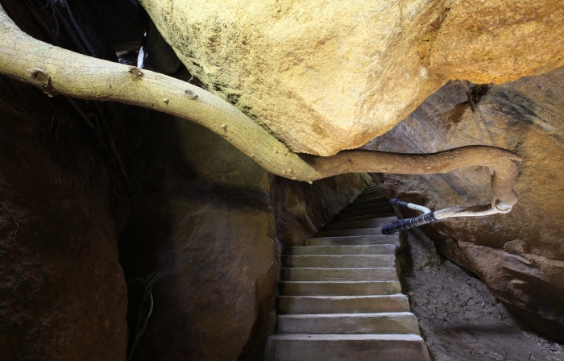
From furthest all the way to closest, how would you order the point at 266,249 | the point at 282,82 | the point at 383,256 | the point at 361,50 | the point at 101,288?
the point at 383,256
the point at 266,249
the point at 101,288
the point at 282,82
the point at 361,50

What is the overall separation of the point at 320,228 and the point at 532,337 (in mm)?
2857

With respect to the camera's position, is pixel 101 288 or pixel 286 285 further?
pixel 286 285

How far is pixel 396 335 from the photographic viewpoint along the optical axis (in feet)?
8.74

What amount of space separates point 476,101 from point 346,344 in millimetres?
2212

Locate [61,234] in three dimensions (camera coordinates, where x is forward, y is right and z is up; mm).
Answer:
(1632, -1201, -296)

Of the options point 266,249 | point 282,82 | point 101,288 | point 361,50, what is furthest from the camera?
point 266,249

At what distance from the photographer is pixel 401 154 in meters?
2.00

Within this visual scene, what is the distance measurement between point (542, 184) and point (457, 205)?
2.93 ft

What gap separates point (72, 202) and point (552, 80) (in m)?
3.01

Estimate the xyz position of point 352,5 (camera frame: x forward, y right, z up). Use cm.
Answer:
(109, 26, 64)

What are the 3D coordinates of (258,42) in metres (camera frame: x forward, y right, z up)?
(1.32, -0.10, 0.61)

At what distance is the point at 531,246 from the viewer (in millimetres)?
2844

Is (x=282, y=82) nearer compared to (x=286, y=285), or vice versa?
(x=282, y=82)

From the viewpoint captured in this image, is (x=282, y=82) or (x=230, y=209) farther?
(x=230, y=209)

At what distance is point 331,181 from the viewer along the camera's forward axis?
605cm

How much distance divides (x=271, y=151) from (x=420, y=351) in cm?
214

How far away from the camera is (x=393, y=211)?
16.7ft

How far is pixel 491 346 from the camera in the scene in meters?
2.99

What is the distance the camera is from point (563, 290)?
279 cm

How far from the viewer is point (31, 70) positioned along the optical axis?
1366 mm

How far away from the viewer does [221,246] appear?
2699 mm

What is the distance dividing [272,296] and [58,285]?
1.83 meters
